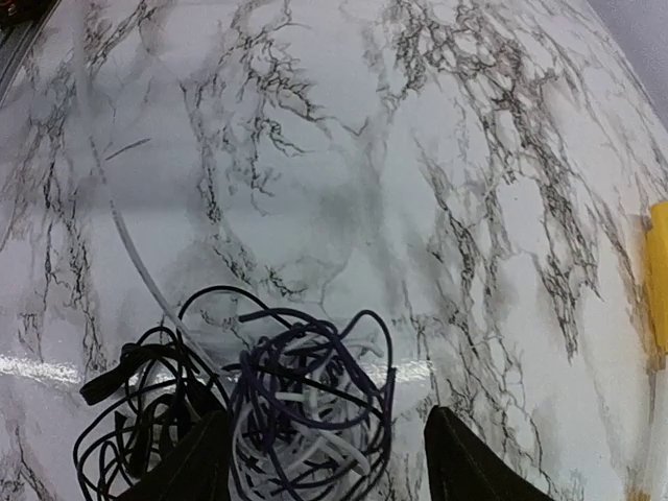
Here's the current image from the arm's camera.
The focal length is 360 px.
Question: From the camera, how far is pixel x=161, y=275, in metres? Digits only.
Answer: 0.160

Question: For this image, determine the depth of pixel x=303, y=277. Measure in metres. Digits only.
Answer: 0.172

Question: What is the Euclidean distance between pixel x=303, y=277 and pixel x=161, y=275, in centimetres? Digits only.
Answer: 6.9

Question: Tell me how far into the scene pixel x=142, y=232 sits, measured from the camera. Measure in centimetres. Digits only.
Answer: 16.5

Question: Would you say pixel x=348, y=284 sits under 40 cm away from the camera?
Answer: Yep.

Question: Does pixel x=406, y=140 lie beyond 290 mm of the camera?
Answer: Nope.

